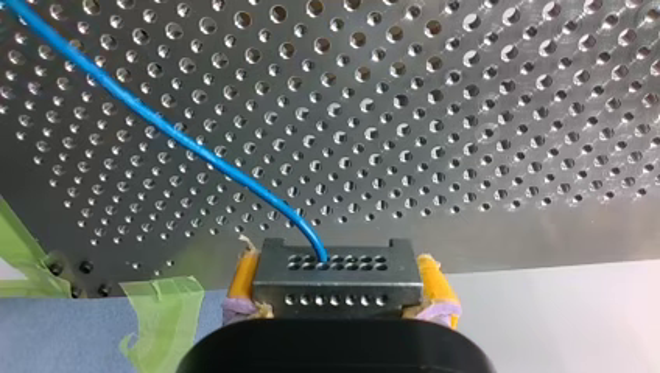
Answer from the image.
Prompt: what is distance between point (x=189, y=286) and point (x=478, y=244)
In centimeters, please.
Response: 24.2 centimeters

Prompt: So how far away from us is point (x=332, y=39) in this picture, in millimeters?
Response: 258 millimeters

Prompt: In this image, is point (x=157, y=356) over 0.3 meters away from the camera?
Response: Yes

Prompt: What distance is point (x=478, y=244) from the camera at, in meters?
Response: 0.350 meters

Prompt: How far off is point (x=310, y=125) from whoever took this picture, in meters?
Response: 0.293 meters

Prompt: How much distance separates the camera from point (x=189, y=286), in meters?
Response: 0.404 meters

